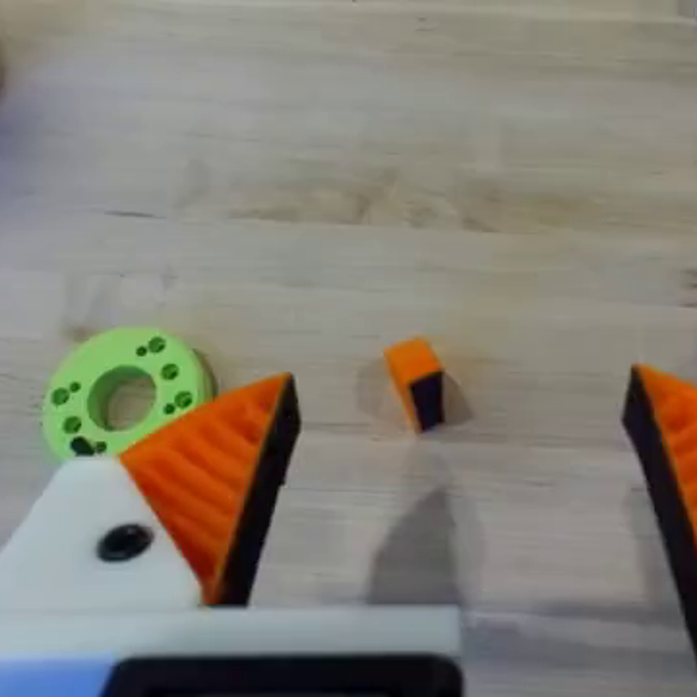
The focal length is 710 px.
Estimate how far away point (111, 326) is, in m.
0.433
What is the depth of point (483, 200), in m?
0.466
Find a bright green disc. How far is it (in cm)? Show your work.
Pixel: (128, 355)
Opposite edges: (43, 432), (187, 346)
Span in the image = √((187 − 43)² + (432 − 346)²) = 168 px
Actual span ≈ 8.9 cm
Depth = focal length × actual span ÷ span in the image = 710 × 8.9 ÷ 168 = 37.6 cm
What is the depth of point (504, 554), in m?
0.384
